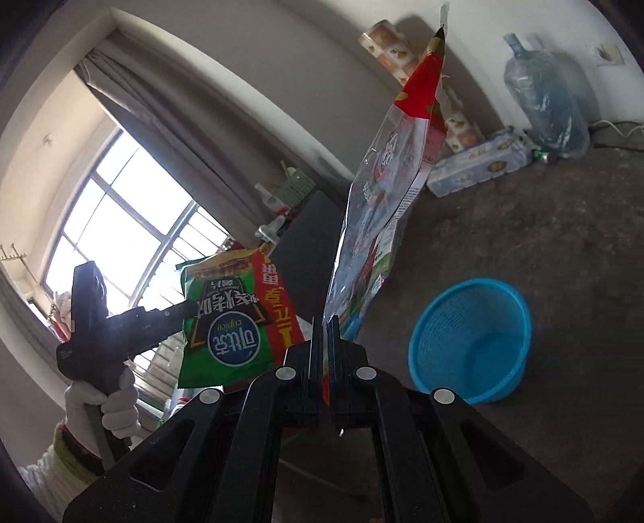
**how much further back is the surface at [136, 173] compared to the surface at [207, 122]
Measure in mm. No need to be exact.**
Roughly 762mm

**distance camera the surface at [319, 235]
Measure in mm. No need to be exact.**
Roughly 1131mm

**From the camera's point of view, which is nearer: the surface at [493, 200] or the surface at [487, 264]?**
The surface at [487, 264]

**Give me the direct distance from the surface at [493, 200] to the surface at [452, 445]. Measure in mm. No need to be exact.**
Roughly 911mm

